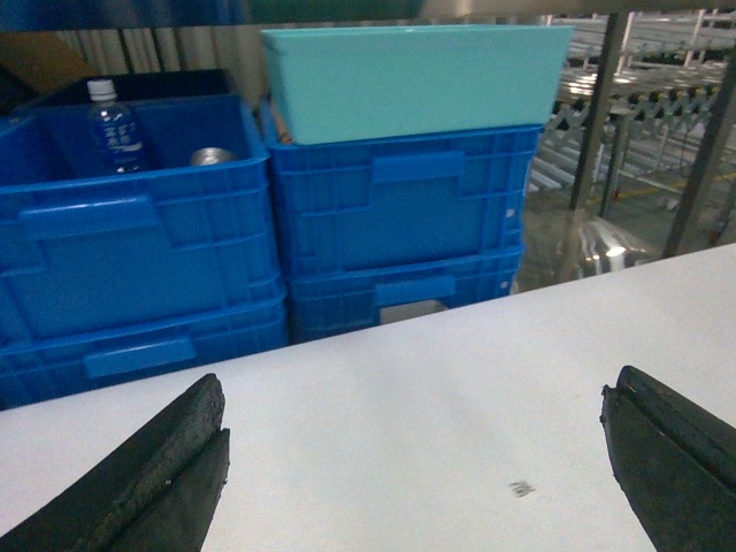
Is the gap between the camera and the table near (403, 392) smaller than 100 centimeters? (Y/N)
Y
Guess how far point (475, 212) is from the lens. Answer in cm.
57.2 centimeters
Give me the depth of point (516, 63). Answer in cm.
48.6 centimeters
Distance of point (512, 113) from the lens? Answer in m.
0.515 meters
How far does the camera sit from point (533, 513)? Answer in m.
0.343 meters
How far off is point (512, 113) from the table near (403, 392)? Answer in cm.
32.7 centimeters
